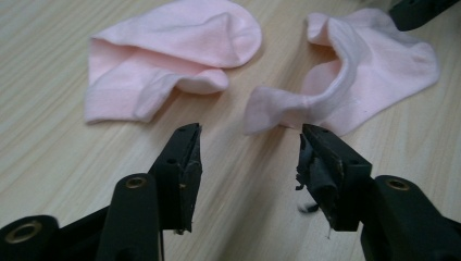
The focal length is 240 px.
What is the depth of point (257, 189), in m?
0.130
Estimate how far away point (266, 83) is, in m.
0.162
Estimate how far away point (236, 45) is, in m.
0.163
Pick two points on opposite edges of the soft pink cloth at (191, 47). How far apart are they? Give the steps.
Actual size ≈ 12.6 cm
Edges: (87, 90), (255, 21)
Apparent size = √((255 - 87)² + (90 - 21)²) = 182 px
